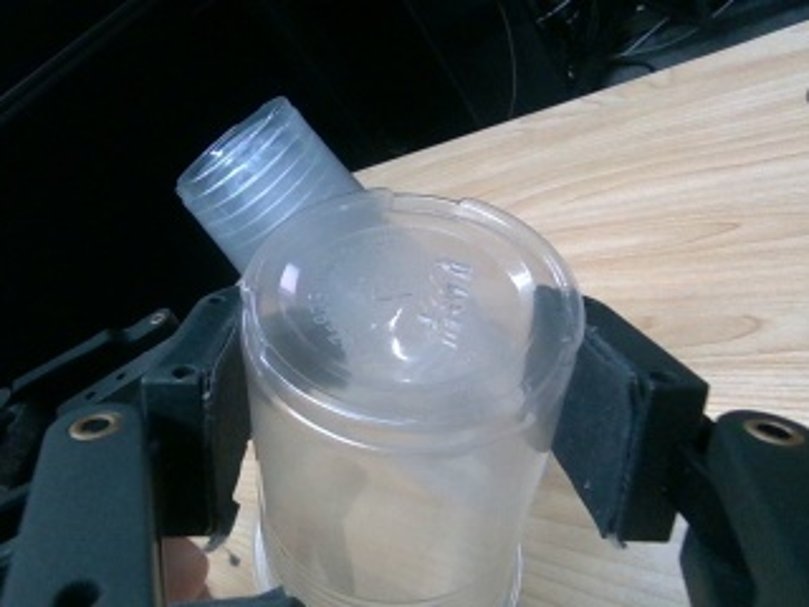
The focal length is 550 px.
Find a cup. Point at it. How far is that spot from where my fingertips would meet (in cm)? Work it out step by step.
Where the fingertips would meet: at (384, 334), depth ≈ 11.2 cm
Cup: at (269, 170), depth ≈ 17.6 cm
Forward = object depth − fingertip depth = 17.6 − 11.2 = 6.4 cm
Right of the fingertips ≈ -3.2 cm
Down from the fingertips ≈ -4.9 cm
Total distance = √(forward² + right² + down²) = √(6.4² + (-3.2)² + (-4.9)²) = 8.7 cm
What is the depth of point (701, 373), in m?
0.226
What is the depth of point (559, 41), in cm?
157.5
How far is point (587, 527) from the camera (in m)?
0.211
